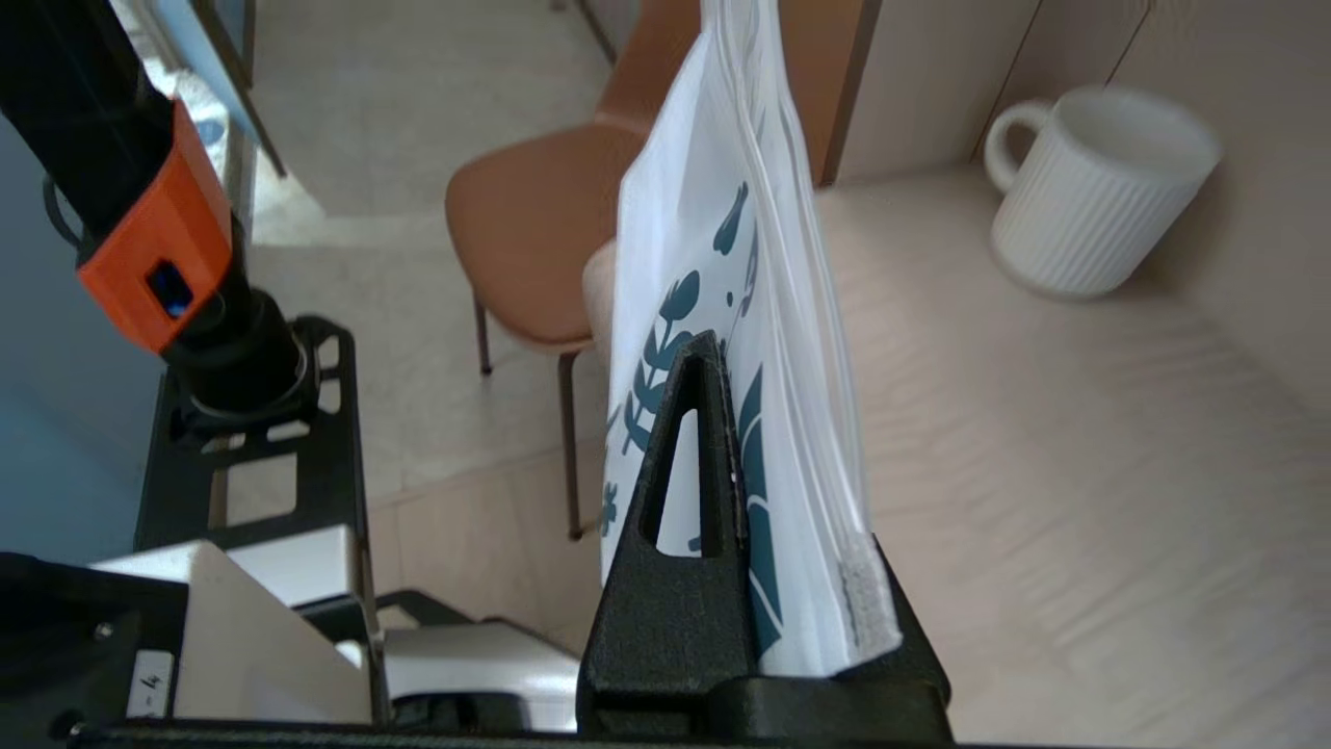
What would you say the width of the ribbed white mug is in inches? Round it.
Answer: 5 inches
